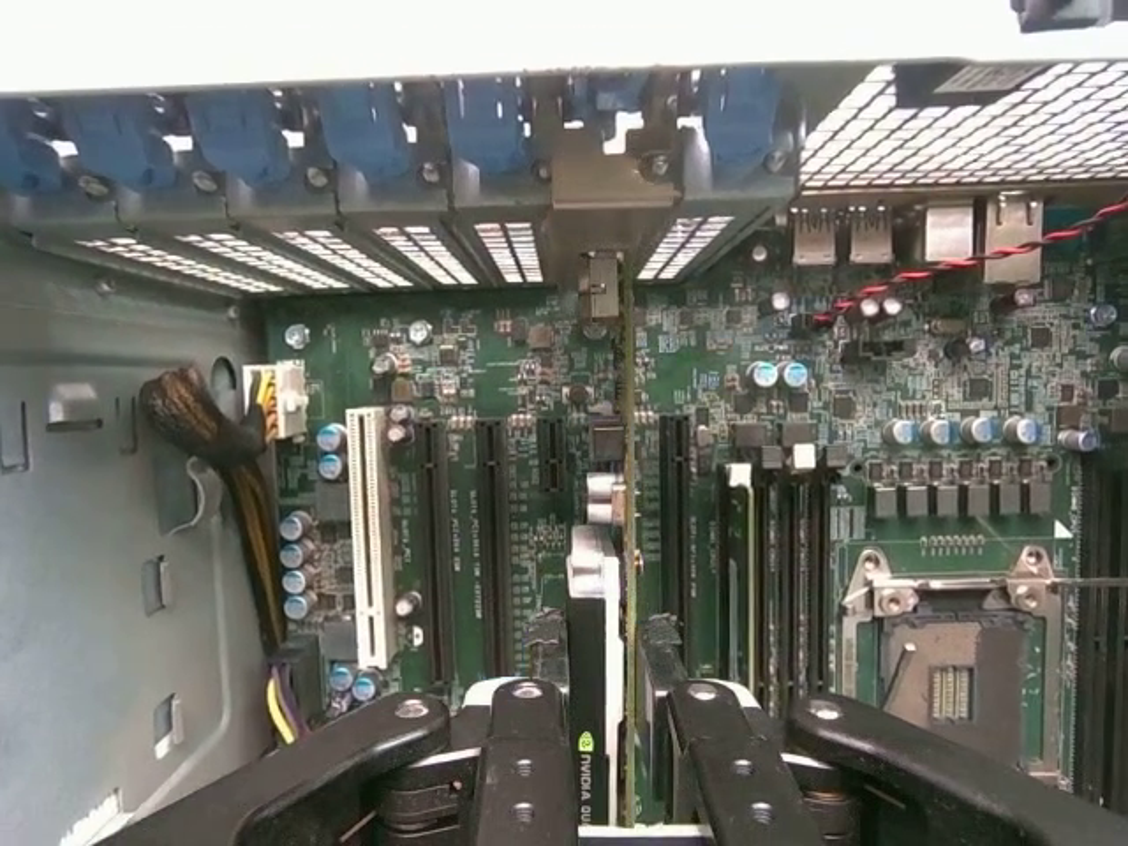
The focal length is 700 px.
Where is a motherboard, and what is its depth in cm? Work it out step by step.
Pixel: (868, 485)
Opposite edges: (279, 498), (1107, 507)
Apparent span = √((1107 - 279)² + (507 - 498)²) = 828 px
Actual span ≈ 28.3 cm
Depth = focal length × actual span / apparent span = 700 × 28.3 / 828 = 23.9 cm
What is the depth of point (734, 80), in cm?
10.6
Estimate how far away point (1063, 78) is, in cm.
12.5
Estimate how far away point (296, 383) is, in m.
0.23
